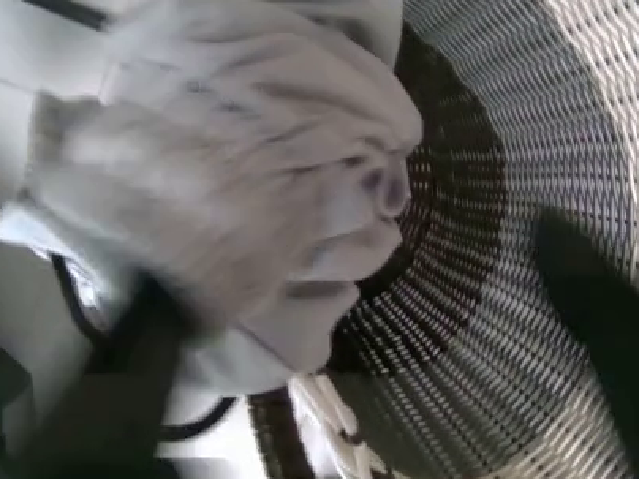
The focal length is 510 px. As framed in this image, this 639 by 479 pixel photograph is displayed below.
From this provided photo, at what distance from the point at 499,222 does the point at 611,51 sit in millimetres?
239

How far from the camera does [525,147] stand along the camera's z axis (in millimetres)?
495

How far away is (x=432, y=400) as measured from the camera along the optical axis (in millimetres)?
540

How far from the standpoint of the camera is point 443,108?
1.757ft

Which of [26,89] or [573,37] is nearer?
[573,37]

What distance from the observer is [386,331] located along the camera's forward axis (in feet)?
2.06

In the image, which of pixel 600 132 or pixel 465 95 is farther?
pixel 465 95

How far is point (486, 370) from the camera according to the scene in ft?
1.72

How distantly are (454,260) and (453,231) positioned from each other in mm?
33

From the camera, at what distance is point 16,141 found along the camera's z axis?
0.56 metres

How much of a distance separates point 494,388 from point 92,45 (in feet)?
1.84

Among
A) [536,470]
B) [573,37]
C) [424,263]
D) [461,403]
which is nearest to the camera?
[573,37]

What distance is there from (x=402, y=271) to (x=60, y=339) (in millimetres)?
410

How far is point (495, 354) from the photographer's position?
1.728 ft

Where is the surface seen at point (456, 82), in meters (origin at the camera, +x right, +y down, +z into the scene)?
(0.137, -0.157, 0.504)

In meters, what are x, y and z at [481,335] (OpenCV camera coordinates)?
(0.176, 0.104, 0.553)

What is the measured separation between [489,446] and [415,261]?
0.23 m

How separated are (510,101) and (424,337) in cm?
28.2

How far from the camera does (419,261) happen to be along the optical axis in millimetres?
625

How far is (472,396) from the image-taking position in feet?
1.70

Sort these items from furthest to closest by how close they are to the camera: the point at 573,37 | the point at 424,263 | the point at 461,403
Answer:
the point at 424,263, the point at 461,403, the point at 573,37

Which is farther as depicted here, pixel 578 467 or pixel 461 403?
pixel 461 403

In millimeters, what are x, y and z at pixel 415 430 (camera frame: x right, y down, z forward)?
(95, 190, 509)
